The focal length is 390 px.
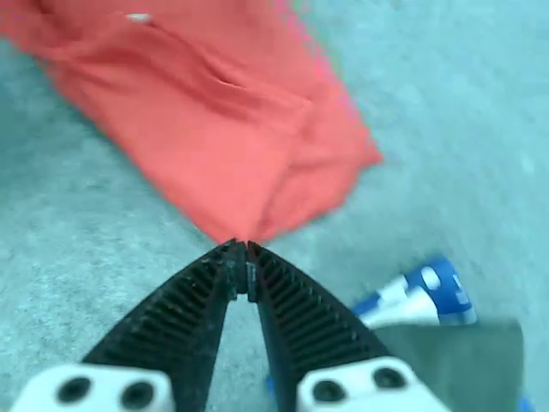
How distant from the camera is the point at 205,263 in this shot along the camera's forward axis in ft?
0.390

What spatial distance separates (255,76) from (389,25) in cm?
8.7

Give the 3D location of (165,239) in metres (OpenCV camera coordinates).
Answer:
(-0.066, 0.025, 0.247)

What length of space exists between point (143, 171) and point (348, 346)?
0.177 meters

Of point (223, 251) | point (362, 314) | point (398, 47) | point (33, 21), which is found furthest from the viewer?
point (362, 314)

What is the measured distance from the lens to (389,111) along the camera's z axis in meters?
0.250

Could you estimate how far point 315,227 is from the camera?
0.864 feet

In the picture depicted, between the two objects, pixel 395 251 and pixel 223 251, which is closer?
pixel 223 251

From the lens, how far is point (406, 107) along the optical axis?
0.823ft

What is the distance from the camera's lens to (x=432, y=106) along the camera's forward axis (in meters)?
0.254

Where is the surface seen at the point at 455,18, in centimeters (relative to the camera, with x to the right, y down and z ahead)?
(11.5, -11.2, 24.1)

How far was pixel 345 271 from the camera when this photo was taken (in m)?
0.276

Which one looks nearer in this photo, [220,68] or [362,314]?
[220,68]

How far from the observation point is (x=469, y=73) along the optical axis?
9.93 inches

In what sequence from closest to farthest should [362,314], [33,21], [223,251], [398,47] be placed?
[223,251]
[33,21]
[398,47]
[362,314]

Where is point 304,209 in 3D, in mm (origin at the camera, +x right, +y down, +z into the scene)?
(22, 6, 253)

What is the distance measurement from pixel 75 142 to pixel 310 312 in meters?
0.184

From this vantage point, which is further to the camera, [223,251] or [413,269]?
[413,269]

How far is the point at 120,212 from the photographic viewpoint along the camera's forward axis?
0.237 meters

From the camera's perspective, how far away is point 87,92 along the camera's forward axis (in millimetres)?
215

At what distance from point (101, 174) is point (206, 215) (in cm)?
6.5

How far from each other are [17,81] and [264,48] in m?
0.136
